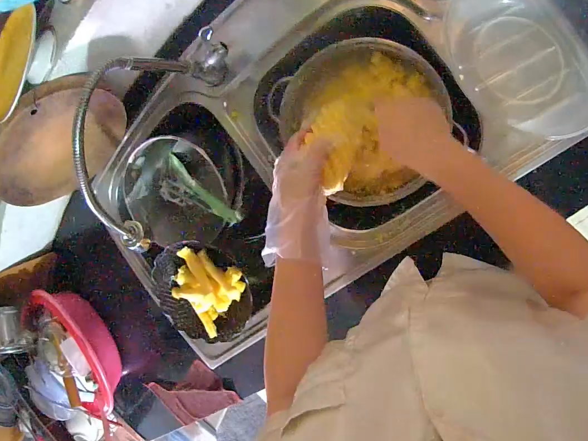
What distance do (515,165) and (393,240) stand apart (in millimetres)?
207

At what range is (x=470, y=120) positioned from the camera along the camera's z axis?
42.4 cm

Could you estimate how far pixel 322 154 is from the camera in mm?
416

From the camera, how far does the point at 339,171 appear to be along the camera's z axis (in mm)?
444

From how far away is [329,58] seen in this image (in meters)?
0.500

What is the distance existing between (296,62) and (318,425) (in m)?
0.489

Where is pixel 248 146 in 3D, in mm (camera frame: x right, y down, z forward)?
(-74, -117, 533)

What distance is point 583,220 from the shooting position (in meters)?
0.956

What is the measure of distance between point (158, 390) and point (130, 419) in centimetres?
38.2

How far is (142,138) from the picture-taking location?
0.588m

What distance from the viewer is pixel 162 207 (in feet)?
2.341

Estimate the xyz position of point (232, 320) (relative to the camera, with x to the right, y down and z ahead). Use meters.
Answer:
(-0.121, 0.183, 0.622)

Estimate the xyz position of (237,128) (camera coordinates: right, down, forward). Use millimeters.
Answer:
(-94, -146, 531)

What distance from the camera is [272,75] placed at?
0.512m

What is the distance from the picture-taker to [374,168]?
0.536m
